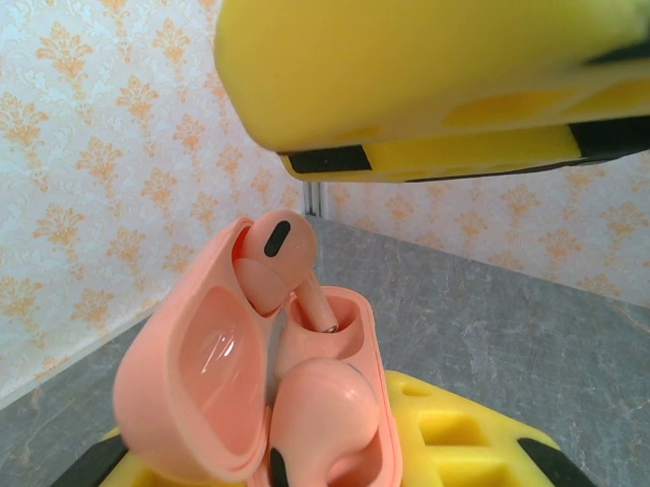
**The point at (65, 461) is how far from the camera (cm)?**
Depth: 38.7 cm.

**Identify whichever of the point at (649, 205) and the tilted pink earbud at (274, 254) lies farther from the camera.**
The point at (649, 205) is farther.

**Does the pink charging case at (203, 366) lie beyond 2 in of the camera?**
Yes

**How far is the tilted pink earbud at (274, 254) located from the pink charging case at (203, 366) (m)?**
Around 0.027 m, point to point.

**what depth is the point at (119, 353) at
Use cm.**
Close to 51.3 cm.

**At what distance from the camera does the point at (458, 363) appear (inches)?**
The camera is 18.8 in from the point at (458, 363).

